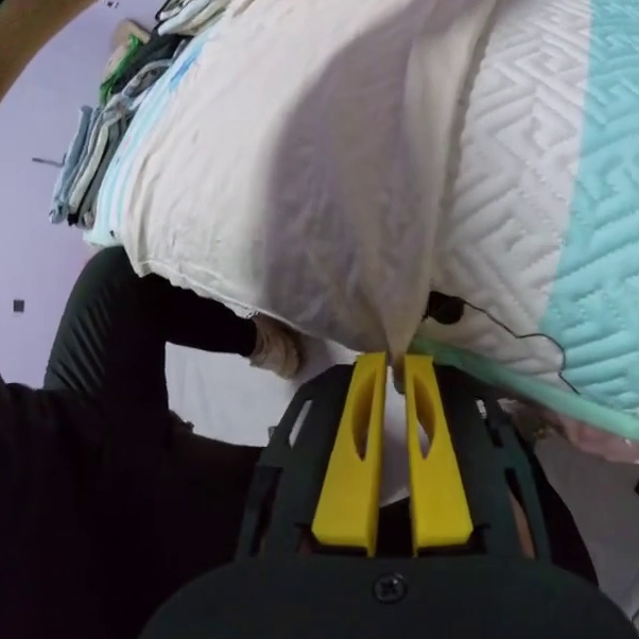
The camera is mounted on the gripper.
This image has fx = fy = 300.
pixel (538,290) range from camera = 10.9 cm
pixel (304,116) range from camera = 19.9 cm
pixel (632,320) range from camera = 8.0 cm
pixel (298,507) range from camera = 6.2 cm
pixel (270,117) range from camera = 22.7 cm
